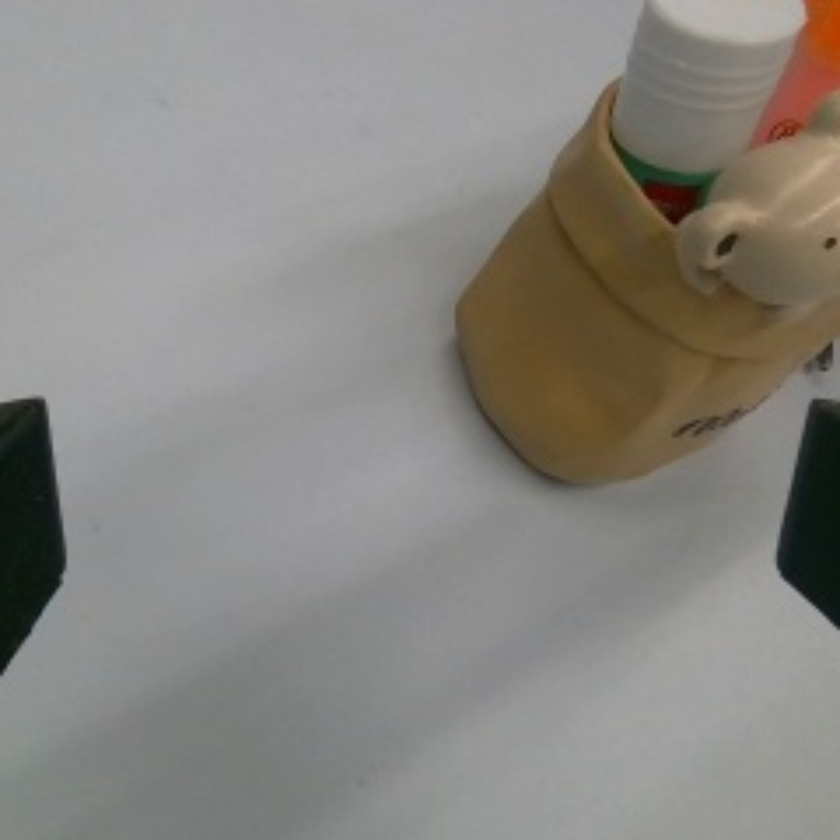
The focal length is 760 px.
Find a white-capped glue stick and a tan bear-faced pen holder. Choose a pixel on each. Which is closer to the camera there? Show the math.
White-capped glue stick: pixel (712, 43), depth ≈ 12.2 cm
Tan bear-faced pen holder: pixel (621, 362), depth ≈ 15.8 cm
Compare the depths: 12.2 < 15.8
Closer to the camera: white-capped glue stick
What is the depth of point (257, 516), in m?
0.178
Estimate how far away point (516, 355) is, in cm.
17.9
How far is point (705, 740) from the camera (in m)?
0.174
